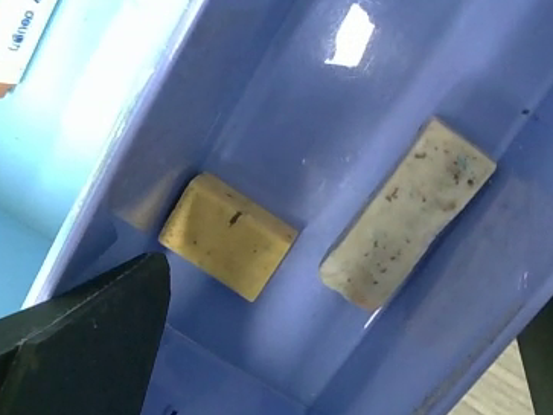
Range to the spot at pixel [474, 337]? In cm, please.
Around 11.1 cm.
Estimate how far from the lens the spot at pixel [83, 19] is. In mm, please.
The depth is 177 mm.
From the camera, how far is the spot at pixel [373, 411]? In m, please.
0.140 m or so.
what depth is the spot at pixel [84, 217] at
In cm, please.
Maybe 10.9 cm.
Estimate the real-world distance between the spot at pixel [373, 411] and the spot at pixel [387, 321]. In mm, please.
Around 35 mm, point to point.
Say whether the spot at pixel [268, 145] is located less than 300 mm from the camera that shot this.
Yes
